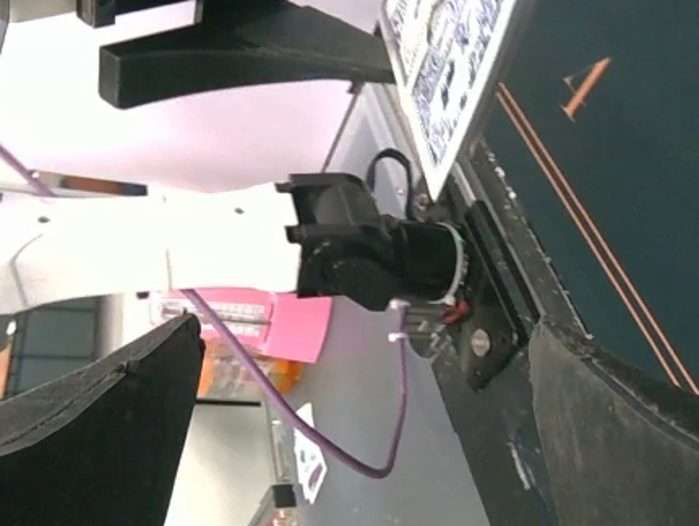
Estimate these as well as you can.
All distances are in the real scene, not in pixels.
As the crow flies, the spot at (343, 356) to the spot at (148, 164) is 0.320 metres.
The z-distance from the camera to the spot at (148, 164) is 0.753 metres.
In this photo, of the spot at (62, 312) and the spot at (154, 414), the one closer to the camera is the spot at (154, 414).
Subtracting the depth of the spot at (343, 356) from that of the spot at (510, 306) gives -0.267 metres.
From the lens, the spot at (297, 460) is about 0.829 metres away.
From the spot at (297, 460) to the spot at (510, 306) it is 0.477 metres.
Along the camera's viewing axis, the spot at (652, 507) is 0.083 metres out.
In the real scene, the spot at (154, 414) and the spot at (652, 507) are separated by 0.083 metres, point to point.
